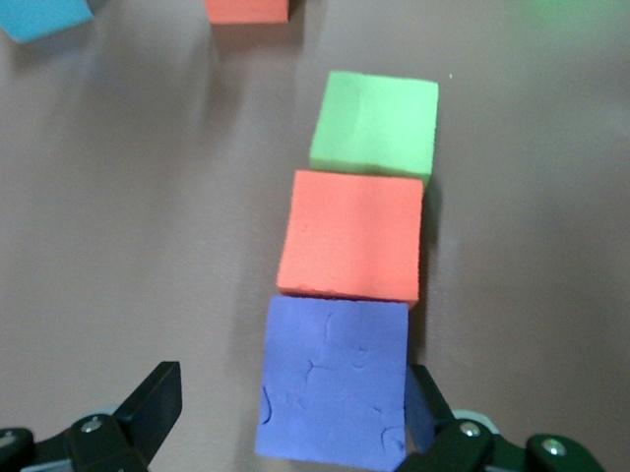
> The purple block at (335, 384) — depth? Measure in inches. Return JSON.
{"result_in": 5.8}
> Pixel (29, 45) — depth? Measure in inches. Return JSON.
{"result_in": 11.5}
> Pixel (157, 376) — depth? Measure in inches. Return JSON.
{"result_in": 5.4}
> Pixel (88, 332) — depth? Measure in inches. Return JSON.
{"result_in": 8.5}
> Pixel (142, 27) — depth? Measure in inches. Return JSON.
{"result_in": 11.7}
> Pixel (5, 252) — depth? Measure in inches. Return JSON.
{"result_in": 9.2}
